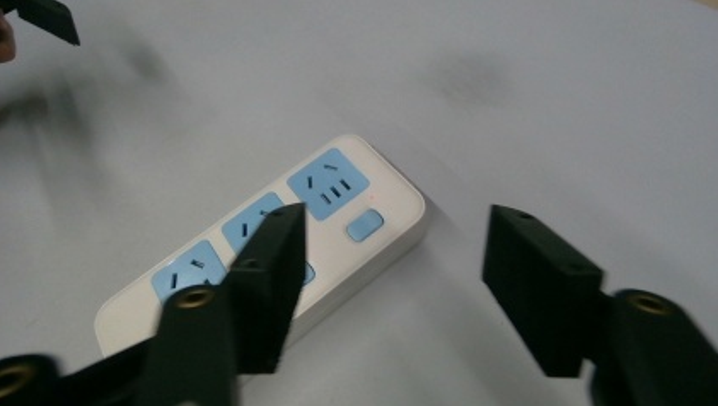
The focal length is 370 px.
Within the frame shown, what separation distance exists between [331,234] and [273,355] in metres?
0.108

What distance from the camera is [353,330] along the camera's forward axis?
7.42 inches

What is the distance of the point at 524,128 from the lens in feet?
0.754

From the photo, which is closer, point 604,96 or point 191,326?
point 191,326

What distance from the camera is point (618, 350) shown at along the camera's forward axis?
0.196 feet

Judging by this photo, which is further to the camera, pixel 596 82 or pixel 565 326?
pixel 596 82

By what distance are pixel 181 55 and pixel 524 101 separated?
28.3 centimetres

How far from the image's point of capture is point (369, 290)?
197 millimetres

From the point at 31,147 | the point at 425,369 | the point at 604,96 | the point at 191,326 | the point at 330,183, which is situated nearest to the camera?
the point at 191,326

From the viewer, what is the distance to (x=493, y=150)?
8.87 inches

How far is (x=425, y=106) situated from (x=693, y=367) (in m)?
0.217

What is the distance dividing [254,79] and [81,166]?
5.74 inches

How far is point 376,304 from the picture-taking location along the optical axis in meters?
0.193

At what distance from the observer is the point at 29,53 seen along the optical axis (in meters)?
0.366

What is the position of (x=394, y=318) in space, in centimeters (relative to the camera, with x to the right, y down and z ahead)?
(1.8, 5.8, 18.8)

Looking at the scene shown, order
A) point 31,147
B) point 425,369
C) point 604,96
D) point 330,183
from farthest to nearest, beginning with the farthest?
1. point 31,147
2. point 604,96
3. point 330,183
4. point 425,369

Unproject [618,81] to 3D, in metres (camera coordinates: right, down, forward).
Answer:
(0.166, -0.078, 0.235)

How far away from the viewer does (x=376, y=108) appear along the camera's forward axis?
10.12 inches

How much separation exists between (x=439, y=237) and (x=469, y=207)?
0.026 m

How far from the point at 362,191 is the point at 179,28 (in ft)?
0.910

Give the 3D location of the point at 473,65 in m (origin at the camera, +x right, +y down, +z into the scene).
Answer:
(0.081, -0.097, 0.262)

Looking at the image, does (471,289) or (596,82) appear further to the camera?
(596,82)

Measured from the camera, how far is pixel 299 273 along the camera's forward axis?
0.096 meters
